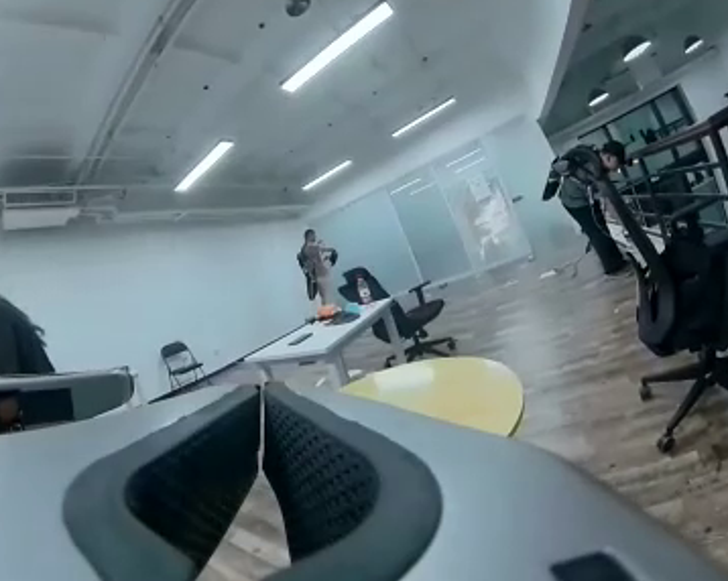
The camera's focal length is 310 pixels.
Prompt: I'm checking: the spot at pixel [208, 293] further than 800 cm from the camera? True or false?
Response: false

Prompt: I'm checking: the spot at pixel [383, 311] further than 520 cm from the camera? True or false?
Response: false

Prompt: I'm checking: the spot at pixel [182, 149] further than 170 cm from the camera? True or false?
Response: true

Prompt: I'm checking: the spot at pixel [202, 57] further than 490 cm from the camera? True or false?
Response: false

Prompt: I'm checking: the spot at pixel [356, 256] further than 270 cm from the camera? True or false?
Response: true

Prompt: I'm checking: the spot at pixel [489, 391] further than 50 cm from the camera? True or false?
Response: true

